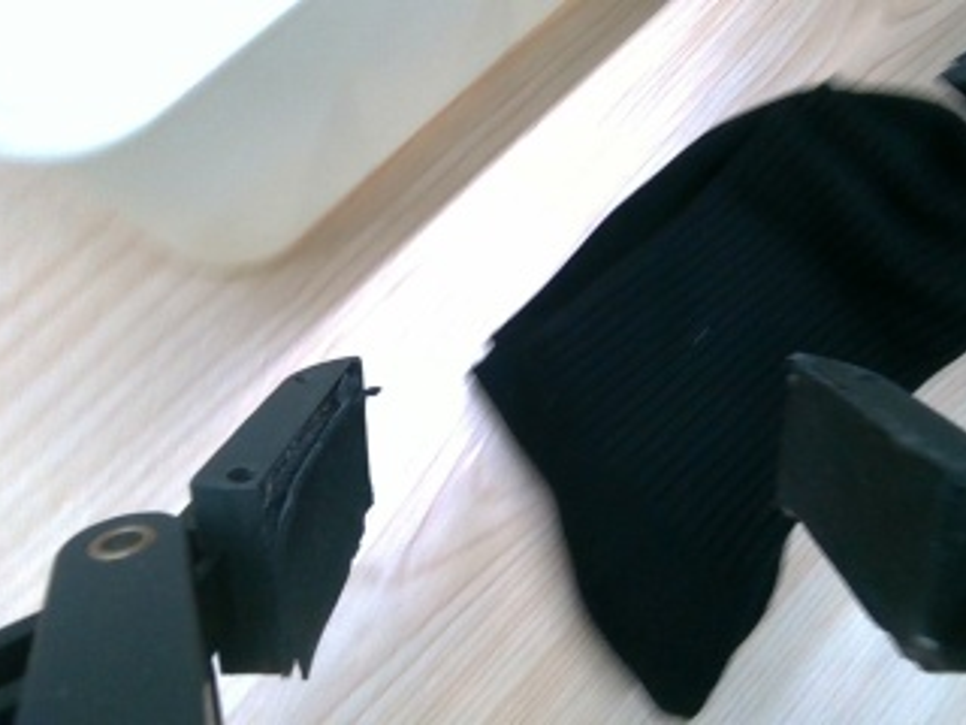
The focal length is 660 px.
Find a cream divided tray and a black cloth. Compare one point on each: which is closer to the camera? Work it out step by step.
Cream divided tray: pixel (221, 110), depth ~ 12.4 cm
Black cloth: pixel (807, 240), depth ~ 17.9 cm
Comparison: 12.4 < 17.9
Answer: cream divided tray
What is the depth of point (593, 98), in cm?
20.1
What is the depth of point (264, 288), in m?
0.186
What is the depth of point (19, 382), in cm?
17.9
